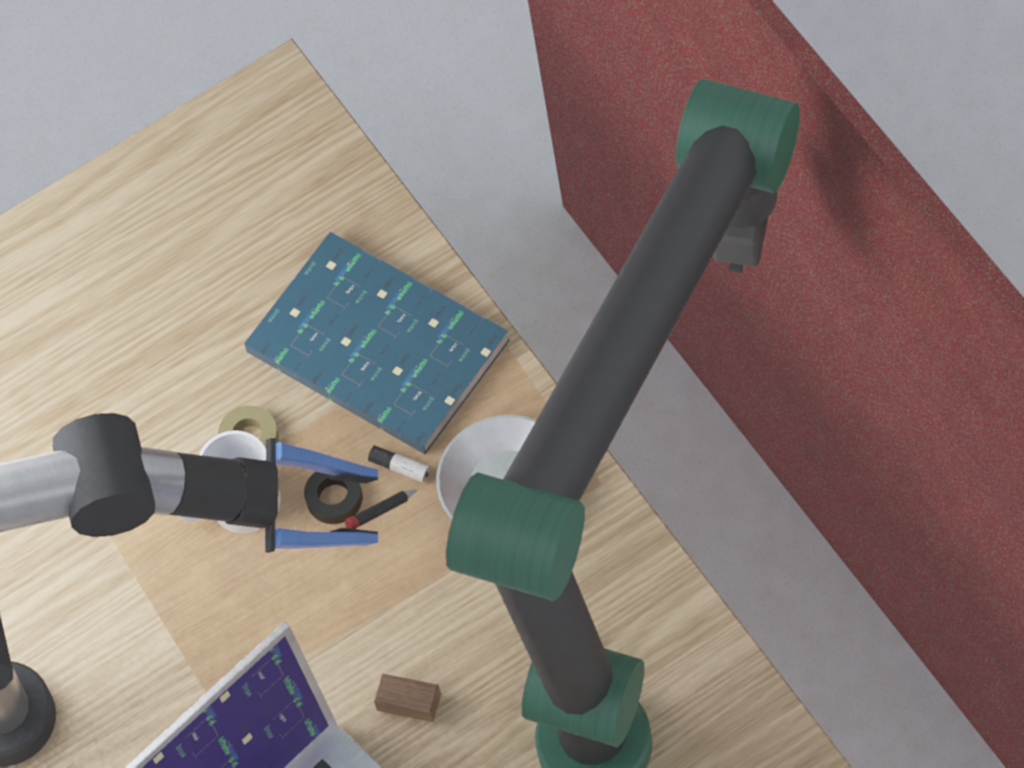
Query: How far is the marker at pixel (x=379, y=509) from where the picture was taken?
Result: approx. 4.04 m
Query: Give the depth of the block at pixel (x=407, y=697) relative to the camera.
Result: approx. 4.19 m
Query: When you look at this picture and think about how far things are from the camera, which would you say is nearer, the battery at pixel (x=398, y=463) or pixel (x=628, y=225)?
Result: the battery at pixel (x=398, y=463)
Query: For this image, determine the depth of the book at pixel (x=377, y=342).
Result: approx. 4.39 m
Query: is the camera less than 3 m away from pixel (x=708, y=765)
Result: no
